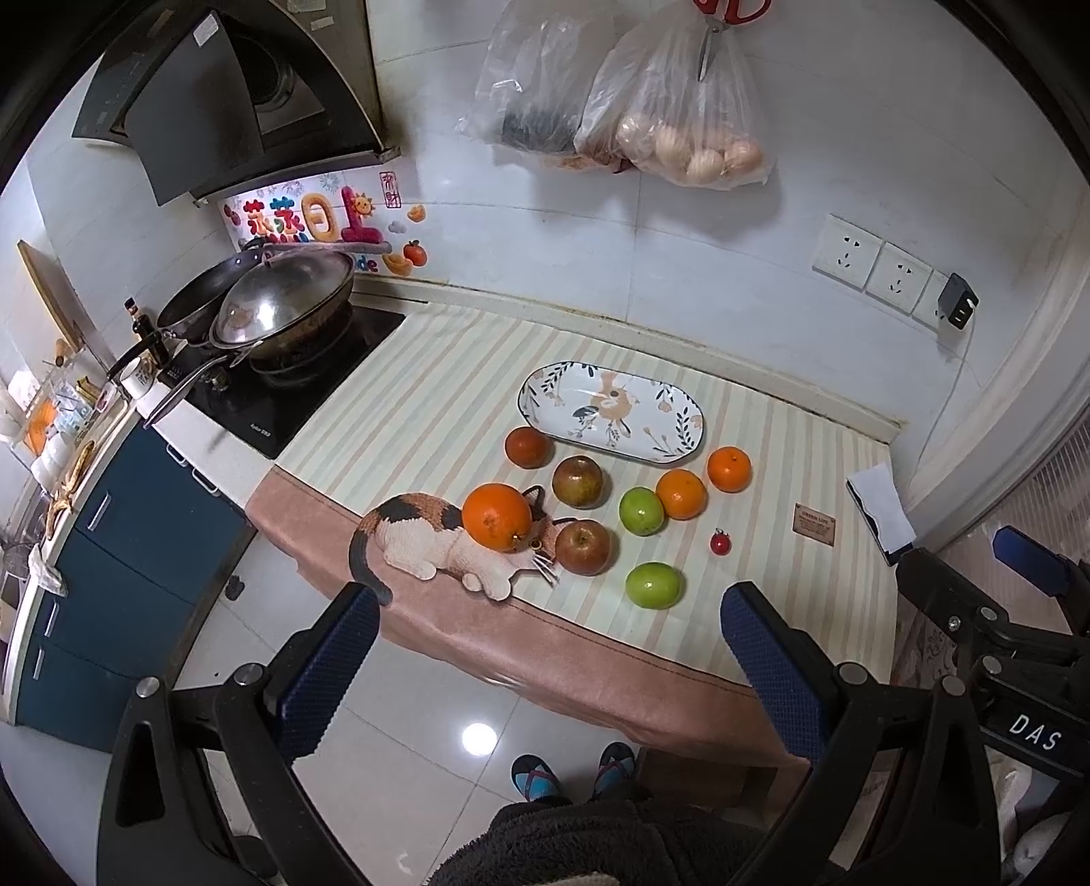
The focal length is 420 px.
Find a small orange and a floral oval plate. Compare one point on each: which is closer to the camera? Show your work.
Small orange: pixel (682, 493), depth ≈ 49.7 cm
Floral oval plate: pixel (596, 407), depth ≈ 63.3 cm
Compare the depths: 49.7 < 63.3
Answer: small orange
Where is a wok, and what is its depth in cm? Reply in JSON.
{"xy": [293, 294], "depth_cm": 59.2}
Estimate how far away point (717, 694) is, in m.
0.39
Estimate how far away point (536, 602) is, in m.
0.47
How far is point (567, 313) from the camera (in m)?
0.73
